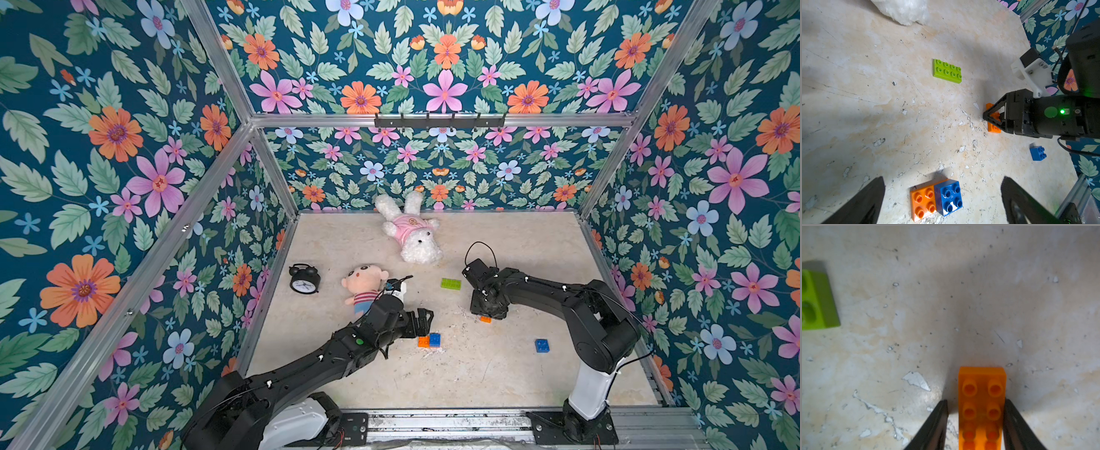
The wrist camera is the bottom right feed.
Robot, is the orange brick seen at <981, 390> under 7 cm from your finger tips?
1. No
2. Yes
2
